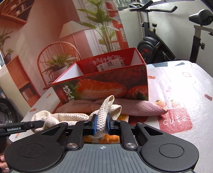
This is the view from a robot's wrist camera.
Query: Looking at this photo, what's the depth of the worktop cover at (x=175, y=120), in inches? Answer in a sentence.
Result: From where the picture was taken, the worktop cover at (x=175, y=120) is about 8 in away.
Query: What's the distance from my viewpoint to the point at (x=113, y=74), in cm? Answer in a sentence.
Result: The point at (x=113, y=74) sits 26 cm from the camera.
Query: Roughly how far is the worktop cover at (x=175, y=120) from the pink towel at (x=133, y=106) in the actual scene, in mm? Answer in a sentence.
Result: The distance separating the worktop cover at (x=175, y=120) and the pink towel at (x=133, y=106) is roughly 130 mm.
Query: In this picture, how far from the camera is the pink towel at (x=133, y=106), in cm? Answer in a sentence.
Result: The pink towel at (x=133, y=106) has a depth from the camera of 26 cm.
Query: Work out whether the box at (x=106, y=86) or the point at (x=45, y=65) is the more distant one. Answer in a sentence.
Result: Looking at the box at (x=106, y=86) and the point at (x=45, y=65), the one further back is the point at (x=45, y=65).
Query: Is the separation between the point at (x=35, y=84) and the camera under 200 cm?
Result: Yes
